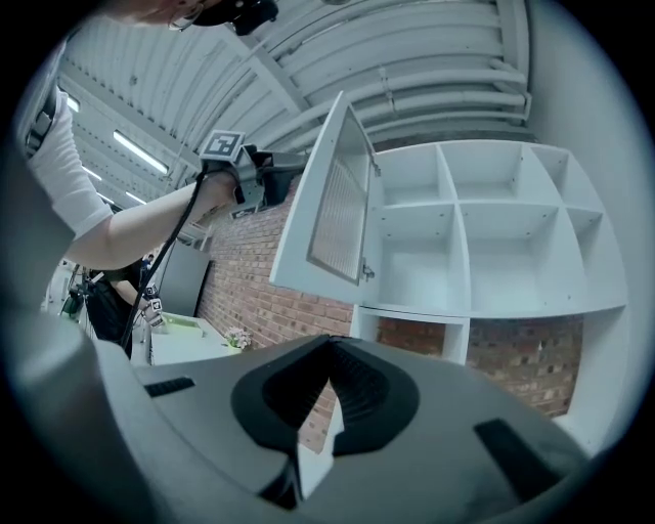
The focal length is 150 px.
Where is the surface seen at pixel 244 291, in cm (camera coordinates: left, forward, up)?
(73.3, 122.8, -27.5)

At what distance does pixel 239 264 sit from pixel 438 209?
1.581 m

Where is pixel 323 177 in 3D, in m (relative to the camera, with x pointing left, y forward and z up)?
(0.009, 0.277, 0.158)

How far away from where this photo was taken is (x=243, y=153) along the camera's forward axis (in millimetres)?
207

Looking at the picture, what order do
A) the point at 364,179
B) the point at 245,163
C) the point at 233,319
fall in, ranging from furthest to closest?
the point at 233,319, the point at 364,179, the point at 245,163

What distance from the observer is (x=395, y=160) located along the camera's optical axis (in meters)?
0.595

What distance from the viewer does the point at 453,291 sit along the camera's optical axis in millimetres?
402

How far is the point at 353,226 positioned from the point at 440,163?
1.573 feet

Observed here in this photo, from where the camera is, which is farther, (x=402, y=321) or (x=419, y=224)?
(x=402, y=321)

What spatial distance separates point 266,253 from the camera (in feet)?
4.049

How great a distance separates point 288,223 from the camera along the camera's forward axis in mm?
210

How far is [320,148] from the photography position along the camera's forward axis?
26.8 centimetres

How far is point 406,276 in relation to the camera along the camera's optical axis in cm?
59.9

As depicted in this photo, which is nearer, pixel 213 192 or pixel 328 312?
pixel 213 192

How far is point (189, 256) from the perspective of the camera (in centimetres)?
151.3

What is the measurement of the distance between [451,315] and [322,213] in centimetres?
37.2

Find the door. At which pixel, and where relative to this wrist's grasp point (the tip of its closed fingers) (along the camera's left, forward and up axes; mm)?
(318, 216), offset (10, 157, 128)

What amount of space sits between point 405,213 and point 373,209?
0.113 m
